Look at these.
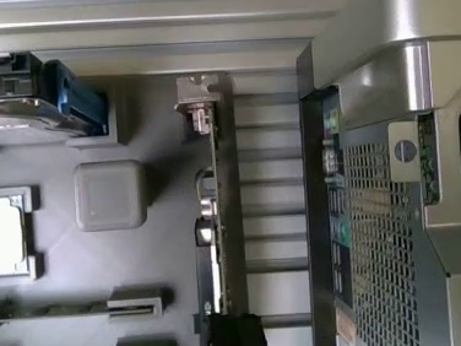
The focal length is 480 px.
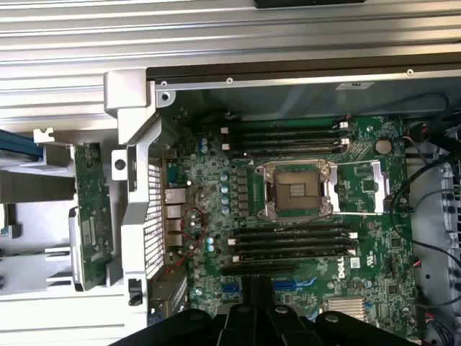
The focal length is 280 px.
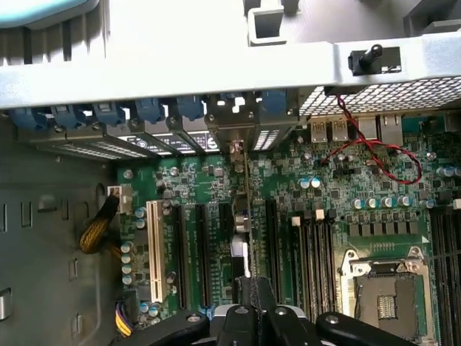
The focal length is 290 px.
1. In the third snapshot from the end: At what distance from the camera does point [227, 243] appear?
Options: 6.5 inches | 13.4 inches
13.4 inches
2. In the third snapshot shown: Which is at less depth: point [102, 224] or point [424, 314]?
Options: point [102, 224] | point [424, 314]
point [102, 224]
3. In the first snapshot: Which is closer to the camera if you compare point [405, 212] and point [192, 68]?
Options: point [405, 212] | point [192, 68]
point [405, 212]
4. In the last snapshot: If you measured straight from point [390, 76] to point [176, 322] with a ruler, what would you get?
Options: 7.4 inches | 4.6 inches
4.6 inches
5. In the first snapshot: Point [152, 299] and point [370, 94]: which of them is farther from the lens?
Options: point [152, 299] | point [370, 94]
point [152, 299]
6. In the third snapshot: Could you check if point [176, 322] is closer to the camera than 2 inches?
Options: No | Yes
No
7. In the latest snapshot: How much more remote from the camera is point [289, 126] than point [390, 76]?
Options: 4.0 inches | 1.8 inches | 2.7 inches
1.8 inches
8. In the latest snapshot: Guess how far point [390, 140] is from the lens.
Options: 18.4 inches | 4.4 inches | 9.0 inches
9.0 inches
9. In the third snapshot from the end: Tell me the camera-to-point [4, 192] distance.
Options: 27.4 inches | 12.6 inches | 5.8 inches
12.6 inches
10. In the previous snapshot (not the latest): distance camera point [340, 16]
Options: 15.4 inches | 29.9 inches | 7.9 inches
15.4 inches
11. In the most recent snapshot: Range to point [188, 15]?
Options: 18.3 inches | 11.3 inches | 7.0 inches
11.3 inches
